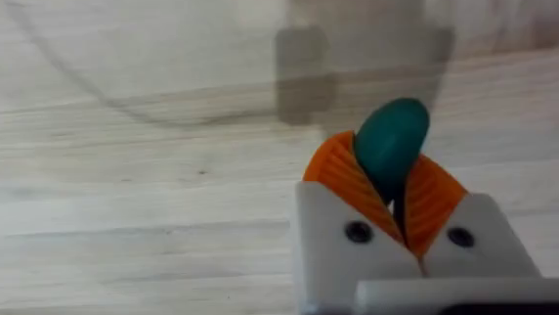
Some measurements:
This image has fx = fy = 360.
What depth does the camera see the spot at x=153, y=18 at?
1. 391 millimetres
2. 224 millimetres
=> 2
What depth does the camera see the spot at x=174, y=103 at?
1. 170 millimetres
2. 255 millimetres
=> 2
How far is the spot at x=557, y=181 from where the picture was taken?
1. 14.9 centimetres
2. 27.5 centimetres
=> 2
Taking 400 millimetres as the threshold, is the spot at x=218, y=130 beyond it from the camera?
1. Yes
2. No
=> 2
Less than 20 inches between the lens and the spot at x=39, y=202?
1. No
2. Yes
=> 2
